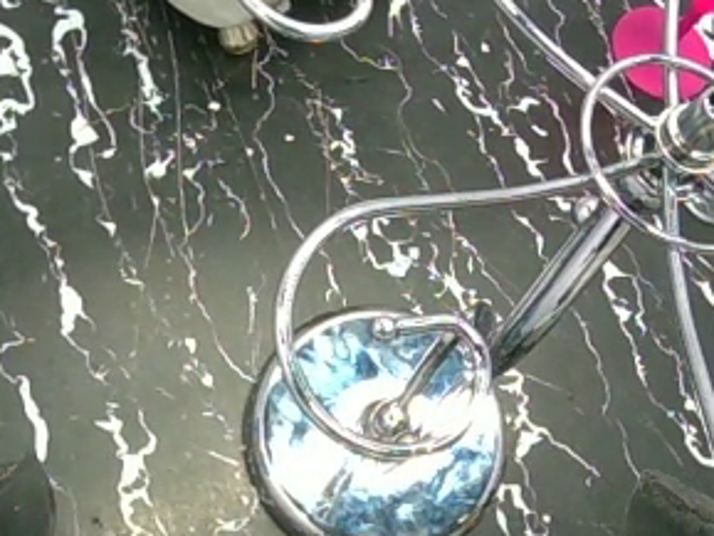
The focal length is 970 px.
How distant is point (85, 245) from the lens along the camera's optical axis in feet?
1.781

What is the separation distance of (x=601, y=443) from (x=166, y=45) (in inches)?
13.99

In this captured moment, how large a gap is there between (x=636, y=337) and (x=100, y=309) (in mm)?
321

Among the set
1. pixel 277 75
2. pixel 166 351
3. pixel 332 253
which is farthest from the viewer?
pixel 277 75

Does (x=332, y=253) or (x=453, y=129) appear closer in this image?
(x=332, y=253)

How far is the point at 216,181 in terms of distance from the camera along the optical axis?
0.576 metres

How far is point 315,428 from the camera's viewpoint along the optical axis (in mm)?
510

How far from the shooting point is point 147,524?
0.490 m

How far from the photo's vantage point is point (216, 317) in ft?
1.782

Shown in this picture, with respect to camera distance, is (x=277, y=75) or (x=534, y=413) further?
(x=277, y=75)

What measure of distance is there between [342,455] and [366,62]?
263 mm

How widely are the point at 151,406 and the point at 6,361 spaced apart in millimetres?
80

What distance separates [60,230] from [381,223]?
0.186 meters

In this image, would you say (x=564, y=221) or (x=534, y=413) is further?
(x=564, y=221)

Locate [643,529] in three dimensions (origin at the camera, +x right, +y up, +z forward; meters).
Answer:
(0.042, -0.038, 0.138)

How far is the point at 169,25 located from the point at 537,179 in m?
0.249

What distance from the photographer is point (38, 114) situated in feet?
1.865

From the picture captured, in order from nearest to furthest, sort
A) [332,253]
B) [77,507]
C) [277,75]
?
[77,507]
[332,253]
[277,75]

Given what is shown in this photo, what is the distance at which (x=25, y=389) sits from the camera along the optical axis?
0.504 metres

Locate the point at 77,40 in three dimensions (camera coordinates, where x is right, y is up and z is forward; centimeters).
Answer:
(-16.8, 13.5, 59.4)

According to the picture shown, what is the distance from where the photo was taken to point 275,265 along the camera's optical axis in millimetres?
565

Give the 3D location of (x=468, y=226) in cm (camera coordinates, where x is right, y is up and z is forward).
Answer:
(6.8, 2.5, 60.3)

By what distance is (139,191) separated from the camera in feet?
1.848
